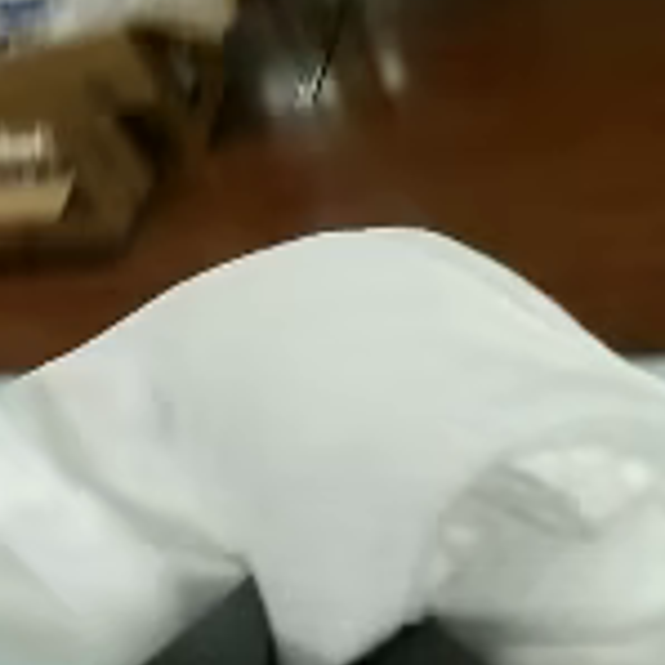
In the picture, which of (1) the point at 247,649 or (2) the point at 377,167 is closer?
(1) the point at 247,649

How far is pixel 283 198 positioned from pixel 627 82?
0.31 metres

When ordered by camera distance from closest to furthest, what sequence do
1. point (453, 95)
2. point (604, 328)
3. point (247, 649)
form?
1. point (247, 649)
2. point (604, 328)
3. point (453, 95)

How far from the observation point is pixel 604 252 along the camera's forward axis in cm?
76.5

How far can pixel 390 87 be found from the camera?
98.4cm

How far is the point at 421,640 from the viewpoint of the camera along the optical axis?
0.15 meters

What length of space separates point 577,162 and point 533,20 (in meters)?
0.22

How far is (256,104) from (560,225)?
14.70 inches

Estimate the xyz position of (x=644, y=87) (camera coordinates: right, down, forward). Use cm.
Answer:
(26.1, -20.5, 87.8)

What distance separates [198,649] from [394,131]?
2.710 feet

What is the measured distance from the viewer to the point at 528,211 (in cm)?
81.7

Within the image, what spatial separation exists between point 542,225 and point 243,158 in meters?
0.31

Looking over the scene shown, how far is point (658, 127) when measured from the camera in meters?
0.84

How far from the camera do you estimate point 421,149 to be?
0.91m

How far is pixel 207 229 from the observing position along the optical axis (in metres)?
0.92

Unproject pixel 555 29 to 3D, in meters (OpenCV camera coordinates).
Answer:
(0.206, -0.280, 0.969)

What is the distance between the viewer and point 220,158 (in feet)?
3.25

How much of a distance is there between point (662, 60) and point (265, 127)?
0.36 meters

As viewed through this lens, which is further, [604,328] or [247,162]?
[247,162]

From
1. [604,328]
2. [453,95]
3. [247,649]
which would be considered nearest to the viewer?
[247,649]

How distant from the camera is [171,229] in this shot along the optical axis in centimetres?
93.8

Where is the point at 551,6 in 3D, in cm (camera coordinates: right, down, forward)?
(20.6, -30.8, 99.4)

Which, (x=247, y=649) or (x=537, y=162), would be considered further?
(x=537, y=162)
